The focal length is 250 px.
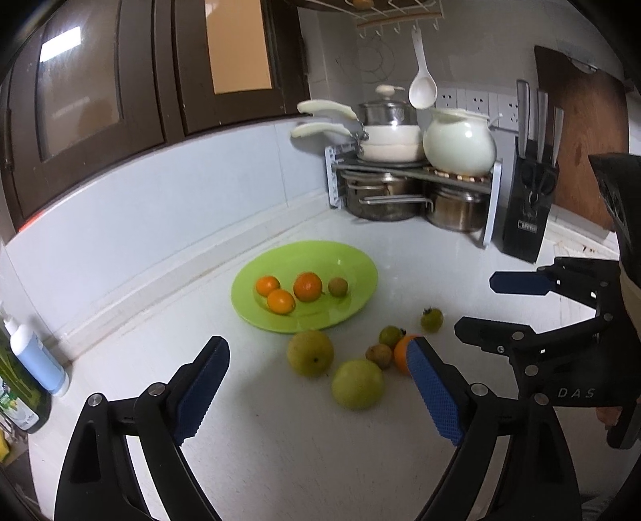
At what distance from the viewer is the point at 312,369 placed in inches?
9.04

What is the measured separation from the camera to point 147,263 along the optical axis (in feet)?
1.21

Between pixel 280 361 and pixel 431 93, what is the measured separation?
58.4 centimetres

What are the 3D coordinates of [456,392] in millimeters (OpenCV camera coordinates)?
(47, 41, 68)

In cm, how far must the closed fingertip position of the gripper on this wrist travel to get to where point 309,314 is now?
19.5

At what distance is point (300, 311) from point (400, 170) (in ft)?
1.15

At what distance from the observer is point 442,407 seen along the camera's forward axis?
7.0 cm

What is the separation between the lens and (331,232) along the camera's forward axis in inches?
21.14

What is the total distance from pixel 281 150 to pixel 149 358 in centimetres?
47.9

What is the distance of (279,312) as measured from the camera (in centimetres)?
31.8

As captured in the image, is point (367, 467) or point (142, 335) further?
point (142, 335)

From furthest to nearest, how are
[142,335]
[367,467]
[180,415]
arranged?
[142,335] → [367,467] → [180,415]

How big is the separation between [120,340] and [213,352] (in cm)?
37.6

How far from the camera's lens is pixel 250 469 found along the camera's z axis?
0.537 feet

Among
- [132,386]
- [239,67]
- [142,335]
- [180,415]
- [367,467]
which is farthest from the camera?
[239,67]

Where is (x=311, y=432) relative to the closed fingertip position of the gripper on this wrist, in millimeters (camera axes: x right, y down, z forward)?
(-6, 115, 65)

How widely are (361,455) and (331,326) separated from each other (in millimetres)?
166

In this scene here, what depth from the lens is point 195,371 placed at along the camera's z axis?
0.08 metres

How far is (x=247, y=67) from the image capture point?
419 mm

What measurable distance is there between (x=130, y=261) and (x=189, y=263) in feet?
0.39

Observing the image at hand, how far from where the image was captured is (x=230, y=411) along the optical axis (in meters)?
0.22

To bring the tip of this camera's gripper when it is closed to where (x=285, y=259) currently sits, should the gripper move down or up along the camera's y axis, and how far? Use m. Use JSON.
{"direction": "up", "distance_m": 0.058}

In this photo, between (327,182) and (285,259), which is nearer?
(285,259)

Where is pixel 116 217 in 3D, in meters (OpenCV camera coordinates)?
(-0.334, -0.090, 0.300)

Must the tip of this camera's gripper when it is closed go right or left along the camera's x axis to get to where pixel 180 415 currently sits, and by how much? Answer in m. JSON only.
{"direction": "left", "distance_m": 0.044}

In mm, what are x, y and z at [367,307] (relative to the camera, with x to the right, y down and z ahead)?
(68, 49, 330)

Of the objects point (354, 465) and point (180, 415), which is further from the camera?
point (354, 465)
